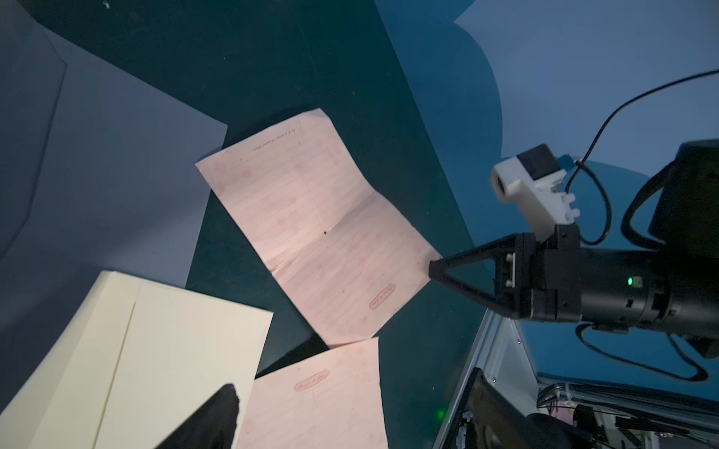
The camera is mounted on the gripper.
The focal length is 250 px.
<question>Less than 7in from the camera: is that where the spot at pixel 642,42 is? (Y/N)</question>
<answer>N</answer>
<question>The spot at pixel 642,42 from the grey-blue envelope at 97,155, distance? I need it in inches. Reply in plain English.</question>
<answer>A string stretched from the spot at pixel 642,42 to the grey-blue envelope at 97,155 would measure 21.0in.</answer>
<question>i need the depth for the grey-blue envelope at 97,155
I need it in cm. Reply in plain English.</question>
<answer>The z-distance from the camera to the grey-blue envelope at 97,155 is 16.1cm.</answer>
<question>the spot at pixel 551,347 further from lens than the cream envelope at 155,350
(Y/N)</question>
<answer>Y</answer>
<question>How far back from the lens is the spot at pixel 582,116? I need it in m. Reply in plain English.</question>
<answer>From the lens, the spot at pixel 582,116 is about 0.343m away.</answer>
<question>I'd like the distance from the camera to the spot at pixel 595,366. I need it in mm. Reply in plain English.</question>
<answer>From the lens, the spot at pixel 595,366 is about 513mm away.</answer>
